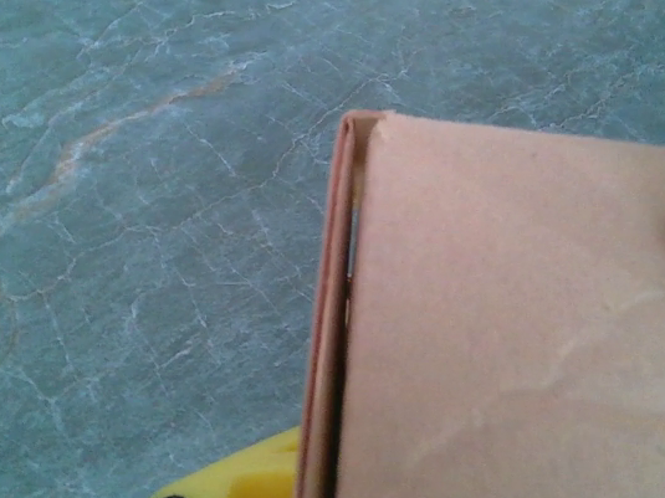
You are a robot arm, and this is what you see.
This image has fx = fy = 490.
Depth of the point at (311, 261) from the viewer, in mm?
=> approx. 157 mm
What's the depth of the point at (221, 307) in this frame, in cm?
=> approx. 14.5 cm
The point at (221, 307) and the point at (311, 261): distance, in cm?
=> approx. 3.2 cm
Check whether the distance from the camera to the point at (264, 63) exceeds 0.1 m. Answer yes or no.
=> yes
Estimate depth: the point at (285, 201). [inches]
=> approx. 6.6 in
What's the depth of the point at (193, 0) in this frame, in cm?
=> approx. 22.6 cm
